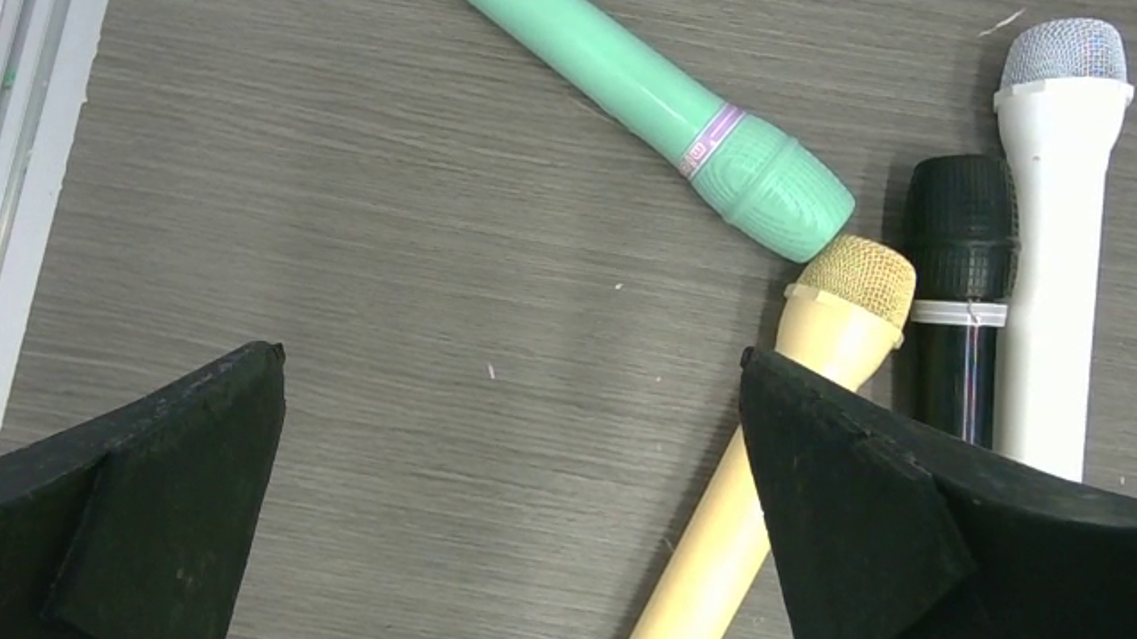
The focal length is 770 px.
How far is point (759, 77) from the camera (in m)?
0.362
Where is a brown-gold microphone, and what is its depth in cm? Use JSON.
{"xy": [852, 291], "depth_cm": 30.7}
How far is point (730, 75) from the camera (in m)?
0.363
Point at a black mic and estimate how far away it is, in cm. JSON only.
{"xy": [961, 215], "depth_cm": 31.6}
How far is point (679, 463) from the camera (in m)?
0.346
